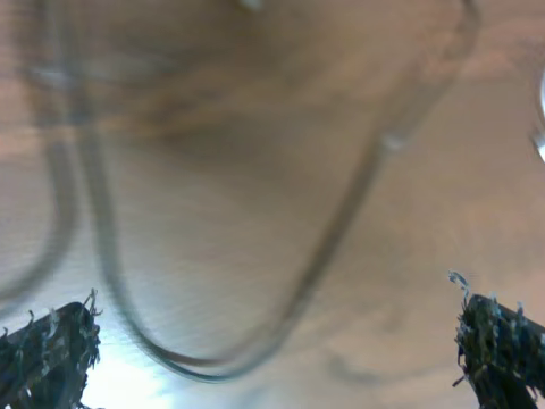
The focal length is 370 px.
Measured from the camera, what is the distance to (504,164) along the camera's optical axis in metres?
0.32

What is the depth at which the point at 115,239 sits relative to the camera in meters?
0.23

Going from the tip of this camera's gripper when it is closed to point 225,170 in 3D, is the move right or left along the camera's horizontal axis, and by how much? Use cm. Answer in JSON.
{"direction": "left", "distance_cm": 3.0}

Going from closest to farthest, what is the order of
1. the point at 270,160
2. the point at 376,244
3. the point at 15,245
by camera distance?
the point at 15,245 < the point at 270,160 < the point at 376,244

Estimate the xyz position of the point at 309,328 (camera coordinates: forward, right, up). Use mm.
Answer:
(262, 26, -88)

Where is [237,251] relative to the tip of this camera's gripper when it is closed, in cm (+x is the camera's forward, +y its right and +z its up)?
(15.3, -2.2, 0.3)

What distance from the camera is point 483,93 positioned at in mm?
317

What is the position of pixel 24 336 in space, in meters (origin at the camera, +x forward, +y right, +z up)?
(0.074, -0.051, -0.027)

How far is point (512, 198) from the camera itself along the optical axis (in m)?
0.32

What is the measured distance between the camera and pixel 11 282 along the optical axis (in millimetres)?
208

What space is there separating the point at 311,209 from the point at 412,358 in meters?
0.14

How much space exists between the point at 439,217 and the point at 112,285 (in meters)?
0.25

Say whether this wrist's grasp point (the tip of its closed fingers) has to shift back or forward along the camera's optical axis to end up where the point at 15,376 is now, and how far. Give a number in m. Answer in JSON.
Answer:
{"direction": "back", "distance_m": 0.028}

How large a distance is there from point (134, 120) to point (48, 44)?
0.07 m

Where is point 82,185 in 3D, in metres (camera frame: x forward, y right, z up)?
(0.220, -0.115, 0.011)

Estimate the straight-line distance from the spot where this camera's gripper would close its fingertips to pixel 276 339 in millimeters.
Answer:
170

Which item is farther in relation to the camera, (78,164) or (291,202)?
(291,202)

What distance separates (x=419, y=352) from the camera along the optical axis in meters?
0.29

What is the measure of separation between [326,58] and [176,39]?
4.24 inches

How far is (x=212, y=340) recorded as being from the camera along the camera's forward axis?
242 mm

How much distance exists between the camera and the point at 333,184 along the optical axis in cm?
27.1

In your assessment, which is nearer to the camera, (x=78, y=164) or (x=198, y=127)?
(x=78, y=164)

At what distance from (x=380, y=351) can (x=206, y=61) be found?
245 mm

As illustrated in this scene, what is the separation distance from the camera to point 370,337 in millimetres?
277

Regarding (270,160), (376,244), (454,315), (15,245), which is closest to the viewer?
(15,245)

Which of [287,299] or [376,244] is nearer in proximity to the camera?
[287,299]

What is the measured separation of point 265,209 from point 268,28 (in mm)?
127
